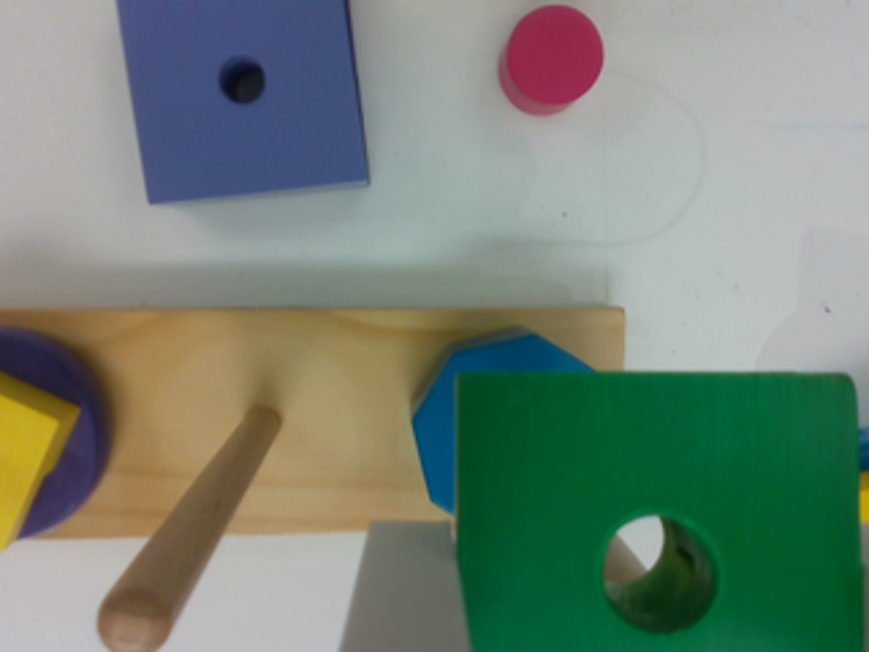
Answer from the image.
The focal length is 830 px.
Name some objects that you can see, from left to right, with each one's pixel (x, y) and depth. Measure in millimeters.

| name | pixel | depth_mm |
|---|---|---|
| purple round block | [31, 357] | 294 |
| yellow block | [36, 425] | 277 |
| wooden peg board | [177, 384] | 315 |
| blue square block | [229, 96] | 303 |
| blue octagonal block | [514, 349] | 290 |
| pink cylinder | [555, 55] | 302 |

